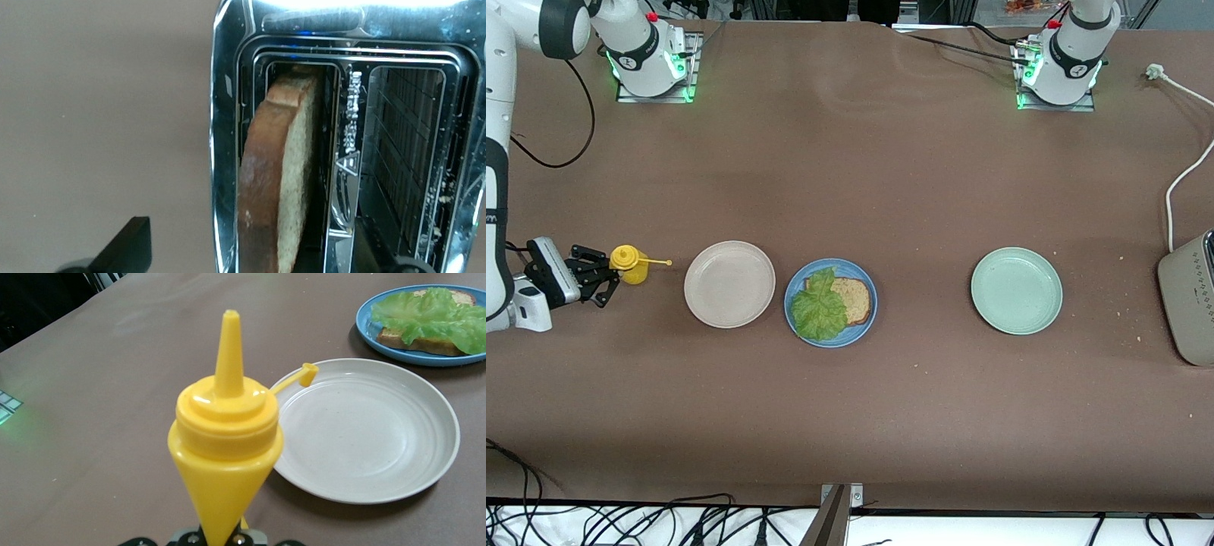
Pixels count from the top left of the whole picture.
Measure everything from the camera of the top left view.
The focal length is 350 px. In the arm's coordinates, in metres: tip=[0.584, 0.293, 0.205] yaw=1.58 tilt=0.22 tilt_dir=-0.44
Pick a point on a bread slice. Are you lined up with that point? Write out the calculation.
Bread slice: at (277, 183)
Spot straight below the gripper: (253, 223)
Offset right in the image ≈ 0.013 m
Offset up in the image ≈ 0.029 m
Image right, in the arm's axes = (cos(yaw), sin(yaw)) = (cos(1.58), sin(1.58)) = (-0.009, 1.000)
Image up, in the arm's axes = (-sin(yaw), cos(yaw)) = (-1.000, -0.009)
Move = offset right · image right + offset up · image up = 0.013 · (-0.009, 1.000) + 0.029 · (-1.000, -0.009) = (-0.029, 0.013) m
Target = tip + move = (0.584, 0.293) + (-0.029, 0.013) = (0.555, 0.306) m
Length of the move = √((-0.029)² + 0.013²) = 0.032 m
Lined up (within 0.02 m)? 0.032 ≥ 0.02, so no
